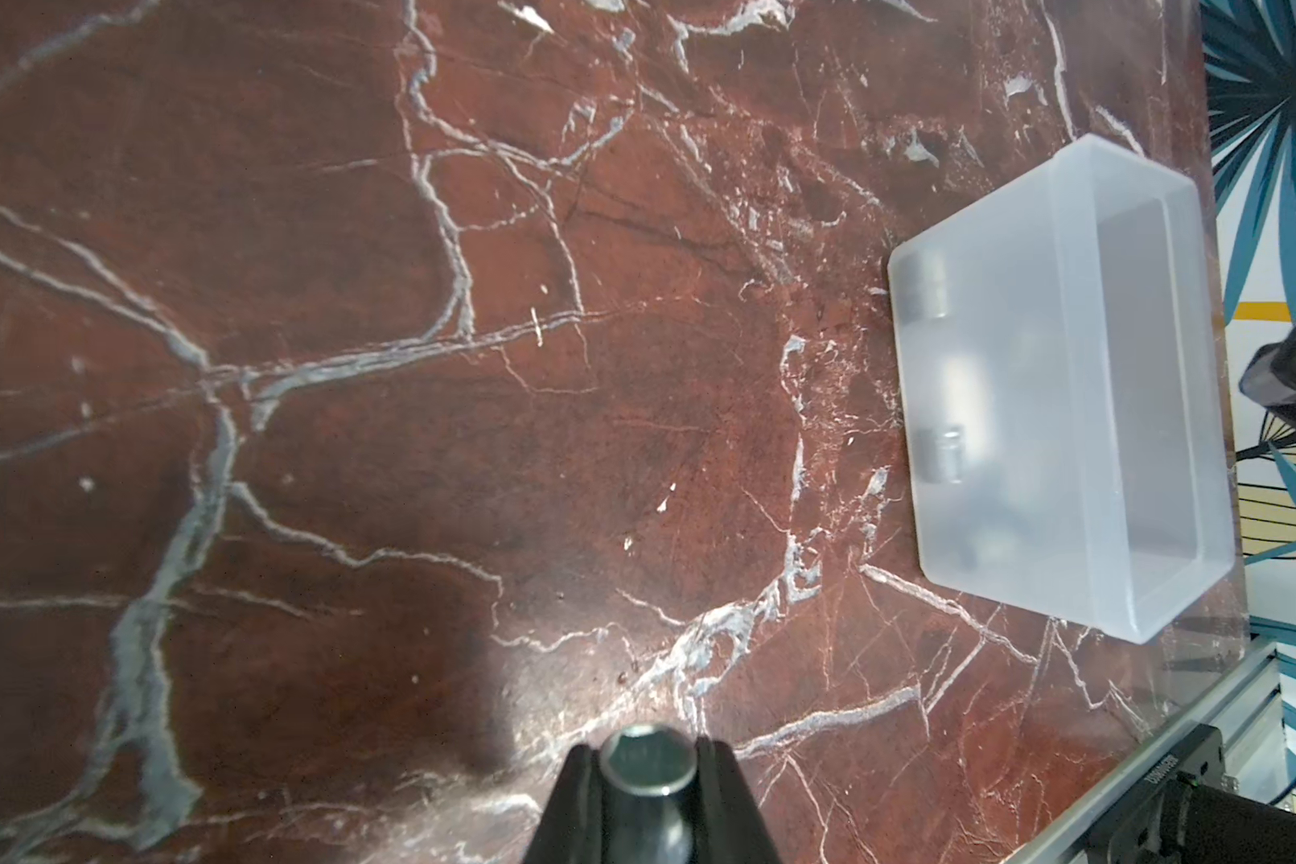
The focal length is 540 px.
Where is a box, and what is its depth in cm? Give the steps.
Position in the image: (1063, 396)
Edges: (1038, 166), (1083, 624)
Size in pixels = √((1083 - 1038)² + (624 - 166)²) = 460 px
True size ≈ 13.6 cm
Depth = focal length × true size / size in pixels = 540 × 13.6 / 460 = 16.0 cm
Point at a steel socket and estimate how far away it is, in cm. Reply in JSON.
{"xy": [646, 762], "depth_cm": 8.4}
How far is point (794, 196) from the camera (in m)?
0.198
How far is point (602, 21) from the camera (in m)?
0.158
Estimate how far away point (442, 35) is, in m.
0.134
